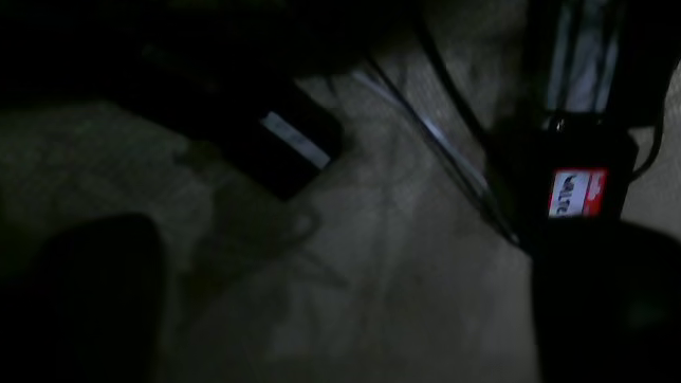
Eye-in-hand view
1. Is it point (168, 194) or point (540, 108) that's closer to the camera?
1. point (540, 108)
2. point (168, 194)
1
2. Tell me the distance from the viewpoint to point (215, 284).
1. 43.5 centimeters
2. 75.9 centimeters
2
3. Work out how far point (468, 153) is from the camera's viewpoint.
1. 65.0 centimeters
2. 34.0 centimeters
1
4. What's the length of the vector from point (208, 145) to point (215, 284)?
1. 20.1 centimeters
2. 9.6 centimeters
1
